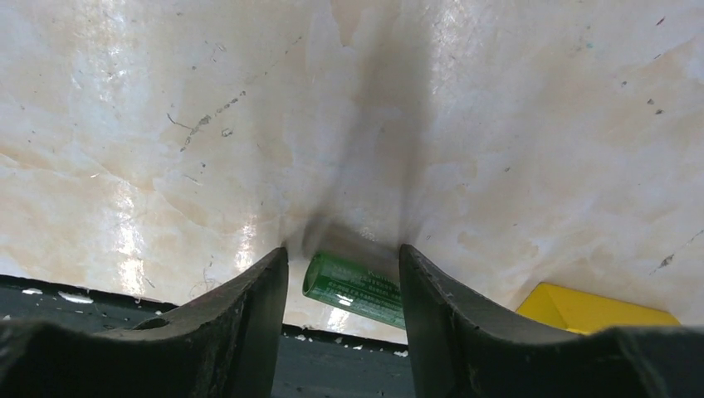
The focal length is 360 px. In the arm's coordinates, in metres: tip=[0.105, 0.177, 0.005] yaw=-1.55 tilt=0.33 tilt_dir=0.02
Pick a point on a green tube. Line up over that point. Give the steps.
Green tube: at (340, 283)
Where the gripper would land: (342, 250)
Gap right in the picture: about -0.001 m
Gap up in the picture: about -0.008 m
Picture right, in the arm's axes = (cos(yaw), sin(yaw)) = (cos(-1.55), sin(-1.55)) = (0.021, -1.000)
Picture up, in the arm's axes = (-sin(yaw), cos(yaw)) = (1.000, 0.021)
Move = gap right * picture right + gap up * picture up = -0.001 * (0.021, -1.000) + (-0.008) * (1.000, 0.021) = (-0.008, 0.001) m
New position = tip + move = (0.105, 0.177) + (-0.008, 0.001) = (0.097, 0.178) m
Distance to move = sqrt((-0.008)^2 + 0.001^2) = 0.008 m
Lined up already (within 0.02 m)? 0.008 < 0.02, so yes
